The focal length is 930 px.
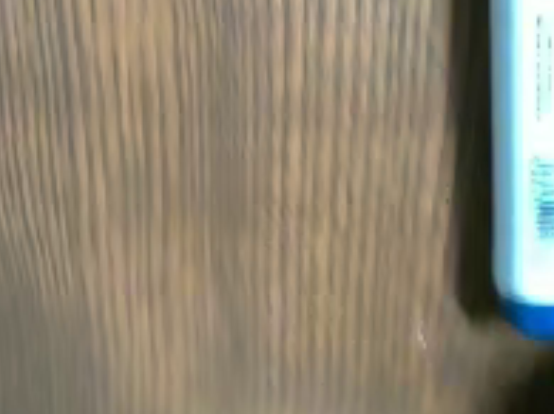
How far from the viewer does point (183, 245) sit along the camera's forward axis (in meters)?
0.173

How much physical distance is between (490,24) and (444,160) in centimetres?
2.5

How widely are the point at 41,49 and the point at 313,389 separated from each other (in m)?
0.085

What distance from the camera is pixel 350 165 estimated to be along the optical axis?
169 millimetres

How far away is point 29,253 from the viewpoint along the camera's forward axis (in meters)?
0.172

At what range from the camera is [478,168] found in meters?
0.170

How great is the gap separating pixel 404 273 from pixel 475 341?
0.021 m

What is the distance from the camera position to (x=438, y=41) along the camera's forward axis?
0.161 m

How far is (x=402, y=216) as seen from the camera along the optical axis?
0.172 meters

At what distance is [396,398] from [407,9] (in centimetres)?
7.7

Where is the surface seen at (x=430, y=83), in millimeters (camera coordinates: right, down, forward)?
(26, -21, 164)

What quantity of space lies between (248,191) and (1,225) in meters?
0.047

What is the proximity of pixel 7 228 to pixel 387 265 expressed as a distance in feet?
0.237

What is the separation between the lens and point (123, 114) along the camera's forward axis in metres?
0.163

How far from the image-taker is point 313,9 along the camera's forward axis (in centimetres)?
15.8

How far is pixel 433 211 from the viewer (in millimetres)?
172

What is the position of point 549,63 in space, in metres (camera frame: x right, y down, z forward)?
(0.042, -0.022, 0.148)

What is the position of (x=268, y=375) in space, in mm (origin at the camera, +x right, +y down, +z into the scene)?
(-2, 34, 184)
